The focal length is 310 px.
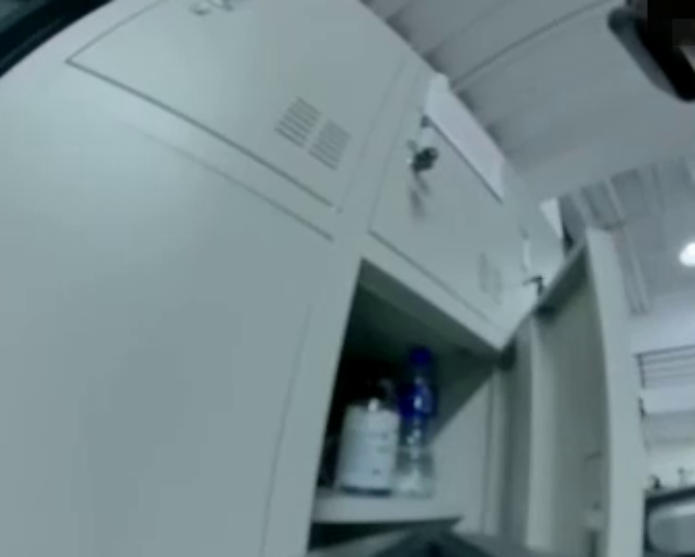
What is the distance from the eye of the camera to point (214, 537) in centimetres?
13.8

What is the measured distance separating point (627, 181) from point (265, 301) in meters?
5.338

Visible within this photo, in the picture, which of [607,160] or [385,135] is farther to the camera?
[607,160]

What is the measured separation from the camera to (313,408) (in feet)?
0.674

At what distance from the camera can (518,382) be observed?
0.342 m

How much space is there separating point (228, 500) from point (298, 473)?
0.048 meters

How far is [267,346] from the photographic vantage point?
20.7 cm

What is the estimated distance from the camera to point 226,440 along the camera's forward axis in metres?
0.168

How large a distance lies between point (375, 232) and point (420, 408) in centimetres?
26.6

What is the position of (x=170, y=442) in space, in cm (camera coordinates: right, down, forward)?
(-10.3, 8.2, 15.3)

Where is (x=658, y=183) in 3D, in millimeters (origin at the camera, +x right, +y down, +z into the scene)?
(4226, -1775, 3254)

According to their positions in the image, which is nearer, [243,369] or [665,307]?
[243,369]

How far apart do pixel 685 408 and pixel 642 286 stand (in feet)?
8.471

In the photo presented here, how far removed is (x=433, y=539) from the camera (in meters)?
0.077

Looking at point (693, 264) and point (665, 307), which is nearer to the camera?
point (693, 264)

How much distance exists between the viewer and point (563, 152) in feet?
4.456

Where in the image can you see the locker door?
(116, 307)

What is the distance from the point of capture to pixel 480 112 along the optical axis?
1582mm
